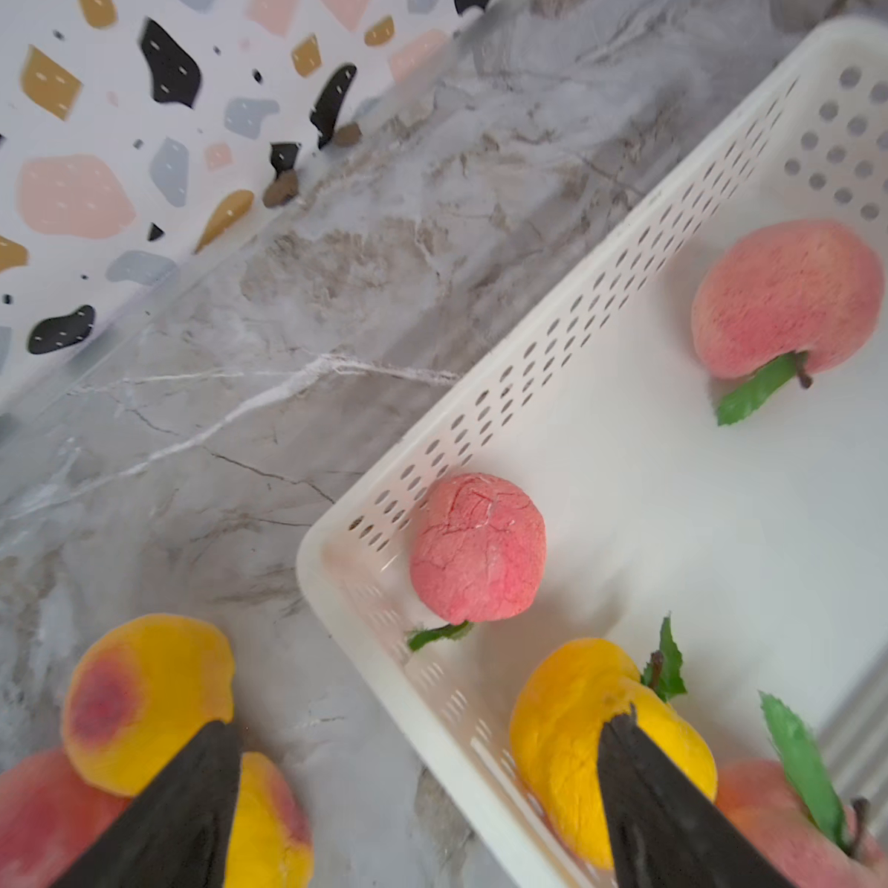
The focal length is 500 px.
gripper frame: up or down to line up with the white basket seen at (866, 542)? It's down in the gripper's frame.
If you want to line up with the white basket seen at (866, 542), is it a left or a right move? The white basket seen at (866, 542)? right.
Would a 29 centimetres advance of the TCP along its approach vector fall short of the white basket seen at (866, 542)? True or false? false
